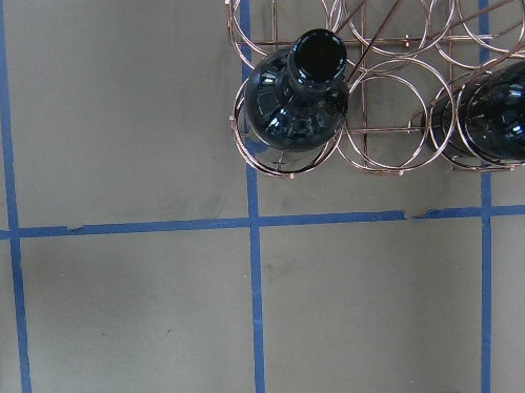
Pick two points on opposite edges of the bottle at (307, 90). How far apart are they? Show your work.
Physical span ~ 6.8 cm
Edges: (245, 90), (347, 90)
Apparent span = 347 - 245 = 102 px
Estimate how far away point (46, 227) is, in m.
0.49
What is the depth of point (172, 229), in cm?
49.6
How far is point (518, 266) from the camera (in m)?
0.50
